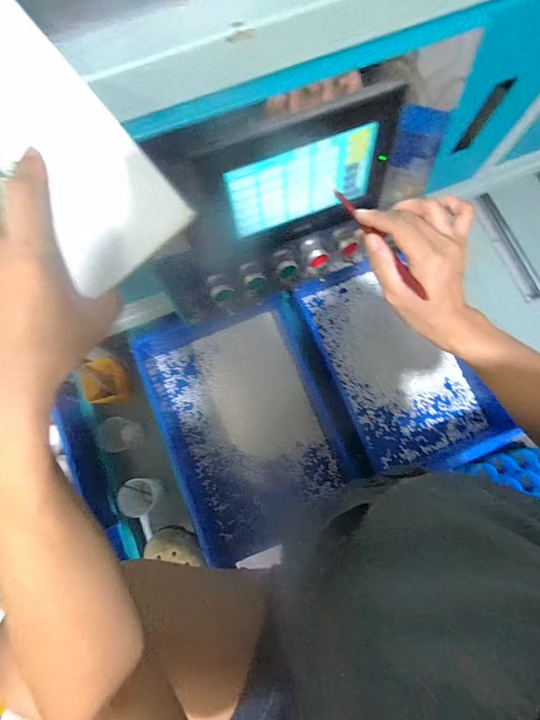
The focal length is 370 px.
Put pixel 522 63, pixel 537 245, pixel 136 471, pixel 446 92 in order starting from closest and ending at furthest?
pixel 446 92 < pixel 522 63 < pixel 136 471 < pixel 537 245

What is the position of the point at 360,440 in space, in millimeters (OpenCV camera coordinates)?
(170, 152, 701)

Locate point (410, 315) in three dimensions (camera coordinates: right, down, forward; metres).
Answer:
(0.127, -0.041, 0.338)

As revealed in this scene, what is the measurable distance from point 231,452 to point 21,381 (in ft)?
1.74

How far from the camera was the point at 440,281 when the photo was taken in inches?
12.40

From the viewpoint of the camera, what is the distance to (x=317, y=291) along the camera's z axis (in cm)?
76.4

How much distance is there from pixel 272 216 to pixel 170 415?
0.45m

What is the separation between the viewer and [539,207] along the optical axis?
0.87 metres

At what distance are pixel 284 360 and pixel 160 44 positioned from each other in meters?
0.53

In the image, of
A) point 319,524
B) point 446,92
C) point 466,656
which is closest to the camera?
point 466,656

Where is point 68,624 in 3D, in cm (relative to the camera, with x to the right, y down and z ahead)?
(-11.7, 15.4, 21.8)

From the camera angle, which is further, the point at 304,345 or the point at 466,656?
the point at 304,345

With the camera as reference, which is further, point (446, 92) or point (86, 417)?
point (86, 417)

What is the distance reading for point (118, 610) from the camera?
0.25 meters

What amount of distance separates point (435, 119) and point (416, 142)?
0.081ft

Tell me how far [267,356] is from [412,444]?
324 millimetres

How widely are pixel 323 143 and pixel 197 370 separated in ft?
1.60

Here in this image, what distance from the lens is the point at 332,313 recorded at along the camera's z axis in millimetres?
754

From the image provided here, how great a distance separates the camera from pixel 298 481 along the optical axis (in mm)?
688

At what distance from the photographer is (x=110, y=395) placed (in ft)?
2.36

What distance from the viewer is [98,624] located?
0.23 m

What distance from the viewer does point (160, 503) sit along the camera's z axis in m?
0.74

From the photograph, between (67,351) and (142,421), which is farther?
(142,421)
